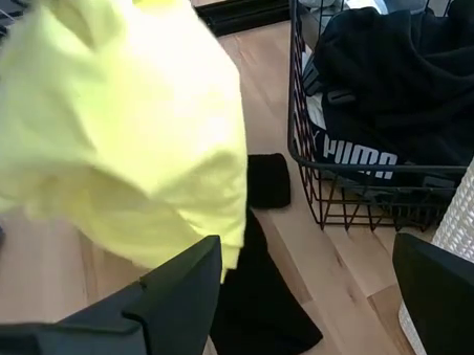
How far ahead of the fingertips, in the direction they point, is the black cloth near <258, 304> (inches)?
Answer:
5.7 in more.
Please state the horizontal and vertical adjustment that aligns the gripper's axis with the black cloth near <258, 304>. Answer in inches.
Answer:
The gripper should go 1.2 in left and 5.6 in down.
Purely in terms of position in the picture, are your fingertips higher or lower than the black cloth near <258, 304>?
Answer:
The fingertips are higher in the picture.
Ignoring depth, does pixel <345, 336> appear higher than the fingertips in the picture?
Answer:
No.
